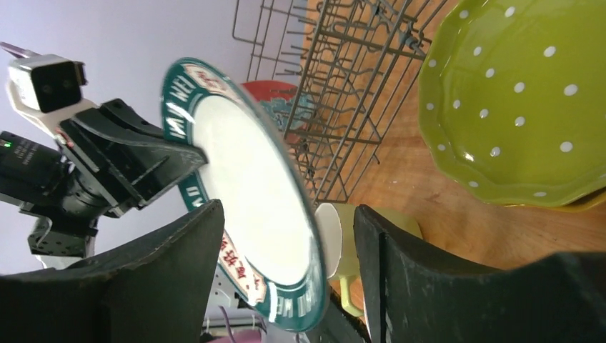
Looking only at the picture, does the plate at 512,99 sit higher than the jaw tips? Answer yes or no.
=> yes
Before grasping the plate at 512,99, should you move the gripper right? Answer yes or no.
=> yes
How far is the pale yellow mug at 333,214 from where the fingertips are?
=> 189 millimetres
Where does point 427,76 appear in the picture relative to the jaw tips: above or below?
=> above
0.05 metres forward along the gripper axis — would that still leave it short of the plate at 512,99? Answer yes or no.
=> yes
